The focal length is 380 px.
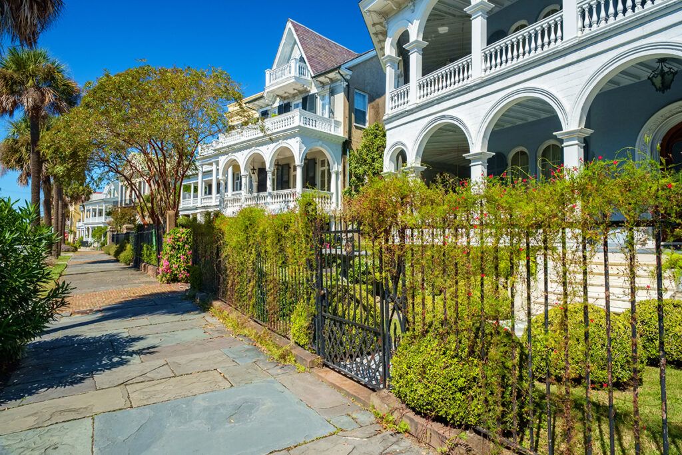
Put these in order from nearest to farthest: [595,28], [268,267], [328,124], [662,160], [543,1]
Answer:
[662,160], [268,267], [595,28], [543,1], [328,124]

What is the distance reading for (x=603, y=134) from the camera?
11008 mm

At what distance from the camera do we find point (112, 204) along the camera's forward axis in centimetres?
6006

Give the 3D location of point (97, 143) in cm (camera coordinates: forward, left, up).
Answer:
(1423, 910, 314)

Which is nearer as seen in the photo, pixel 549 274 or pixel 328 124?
pixel 549 274

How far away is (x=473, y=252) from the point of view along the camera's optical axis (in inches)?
129

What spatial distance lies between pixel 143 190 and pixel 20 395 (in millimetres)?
41051

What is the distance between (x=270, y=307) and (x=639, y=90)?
1112 centimetres

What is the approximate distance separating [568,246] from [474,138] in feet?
30.7

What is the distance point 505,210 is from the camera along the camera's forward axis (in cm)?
295

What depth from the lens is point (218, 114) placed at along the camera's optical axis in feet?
47.3

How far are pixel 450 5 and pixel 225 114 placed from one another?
9.65 m

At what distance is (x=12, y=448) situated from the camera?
3598 millimetres

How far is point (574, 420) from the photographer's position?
3055 millimetres

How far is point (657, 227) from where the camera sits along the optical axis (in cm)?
240

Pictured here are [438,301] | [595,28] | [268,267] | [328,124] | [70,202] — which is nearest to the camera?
[438,301]

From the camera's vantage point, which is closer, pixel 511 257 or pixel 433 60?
pixel 511 257

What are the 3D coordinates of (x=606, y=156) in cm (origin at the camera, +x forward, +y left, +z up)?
(1101, -768, 206)

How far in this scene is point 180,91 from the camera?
1381cm

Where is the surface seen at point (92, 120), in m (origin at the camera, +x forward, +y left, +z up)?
(13.13, 8.58, 3.70)

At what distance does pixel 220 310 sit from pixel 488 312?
747cm

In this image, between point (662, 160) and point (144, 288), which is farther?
point (144, 288)

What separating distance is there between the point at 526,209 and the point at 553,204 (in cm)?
17
